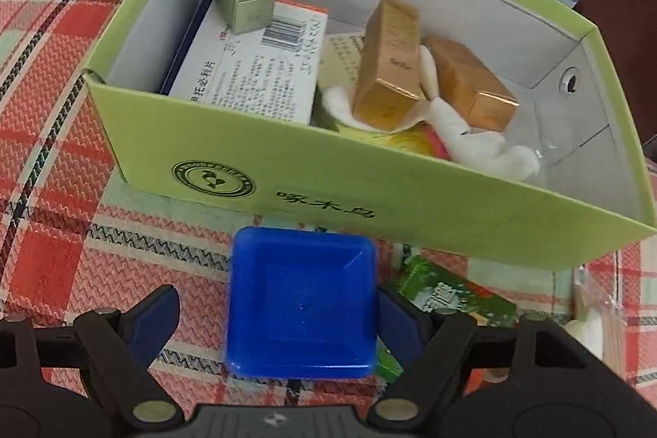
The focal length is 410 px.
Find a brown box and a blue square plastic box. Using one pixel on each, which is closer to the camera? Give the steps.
Brown box: at (388, 83), depth: about 18.2 cm
Blue square plastic box: at (302, 302), depth: about 13.2 cm
Depths: 13.2 < 18.2
Answer: blue square plastic box
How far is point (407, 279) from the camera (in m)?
0.186
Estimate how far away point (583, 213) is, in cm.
14.0
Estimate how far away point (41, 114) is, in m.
0.203
